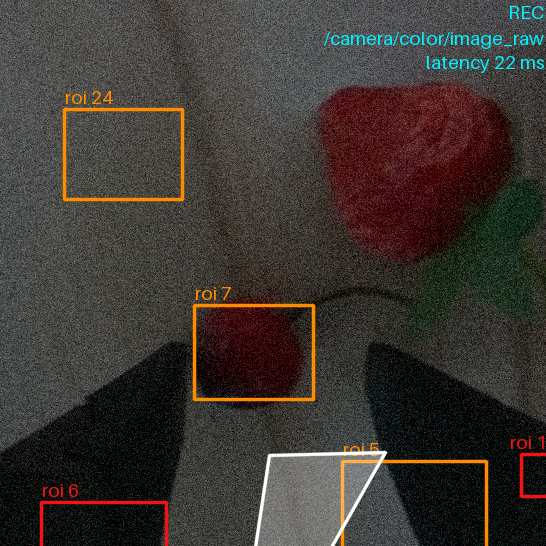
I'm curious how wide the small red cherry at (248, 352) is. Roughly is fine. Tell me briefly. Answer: Probably around 2 centimeters.
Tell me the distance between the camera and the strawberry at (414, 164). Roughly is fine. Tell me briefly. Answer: Depth: 8 centimeters.
